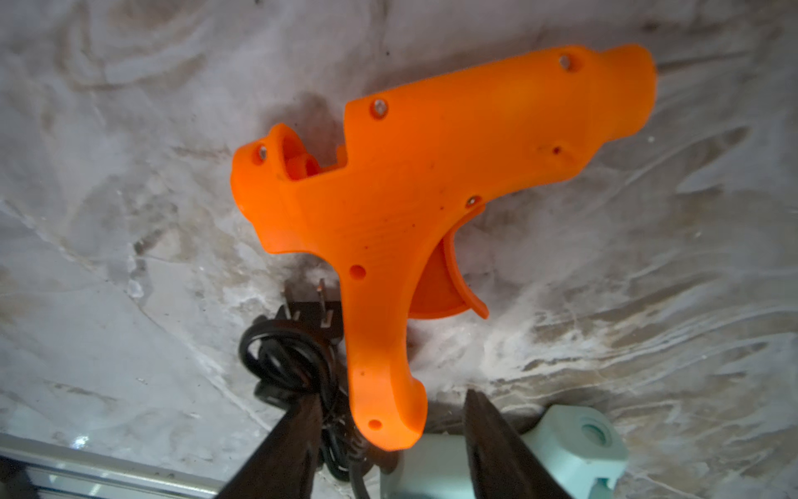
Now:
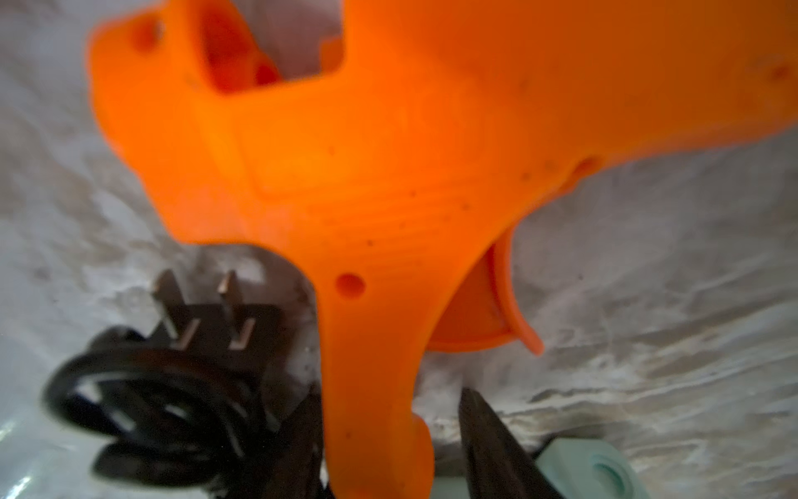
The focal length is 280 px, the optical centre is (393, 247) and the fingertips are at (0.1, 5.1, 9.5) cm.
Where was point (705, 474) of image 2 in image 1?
[689, 432]
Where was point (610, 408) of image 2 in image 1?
[588, 374]
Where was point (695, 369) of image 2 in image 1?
[649, 338]
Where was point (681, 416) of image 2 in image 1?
[650, 379]
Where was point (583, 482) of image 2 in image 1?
[575, 439]
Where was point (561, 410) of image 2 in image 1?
[549, 376]
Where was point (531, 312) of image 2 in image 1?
[511, 301]
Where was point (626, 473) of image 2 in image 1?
[607, 429]
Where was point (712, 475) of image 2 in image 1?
[696, 434]
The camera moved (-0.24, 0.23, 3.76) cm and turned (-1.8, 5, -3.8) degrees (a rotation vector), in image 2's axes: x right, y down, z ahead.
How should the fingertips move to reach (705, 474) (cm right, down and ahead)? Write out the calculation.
Same point in image 1: (689, 432)
Lens distortion: small
With the camera's turn undone = (689, 432) rotated by (1.8, -5, 3.8) degrees = (626, 422)
Disparity in x = 626 - 705 = -79 px
Pixels from centre = 626 - 393 = 233 px
Depth = (focal length * move right - pixels from centre * move ahead) / disparity = (280 * (-0.24) - 233 * 3.76) / (-79) = (-67.2 - 876.08) / (-79) = -943.28 / (-79) = 11.9 cm
Right of the camera ~ 13.3 cm
Down from the camera ~ 9.0 cm
From the fingertips = (right, down, depth) - fingertips = (13.3, 9.0, 11.9) - (0.1, 5.1, 9.5) = (13.2, 3.9, 2.4) cm
Between the fingers? no
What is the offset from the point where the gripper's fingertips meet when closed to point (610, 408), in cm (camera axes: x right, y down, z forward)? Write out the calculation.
Same point in image 1: (588, 374)
Lens distortion: small
With the camera's turn undone = (588, 374) rotated by (1.8, -5, 3.8) degrees = (544, 368)
Disparity in x = 544 - 610 = -66 px
Pixels from centre = 544 - 393 = 151 px
Depth = (focal length * move right - pixels from centre * move ahead) / disparity = (280 * (-0.24) - 151 * 3.76) / (-66) = (-67.2 - 567.76) / (-66) = -634.96 / (-66) = 9.6 cm
Right of the camera ~ 7.5 cm
Down from the camera ~ 5.2 cm
From the fingertips = (right, down, depth) - fingertips = (7.5, 5.2, 9.6) - (0.1, 5.1, 9.5) = (7.4, 0.1, 0.1) cm
Between the fingers? no
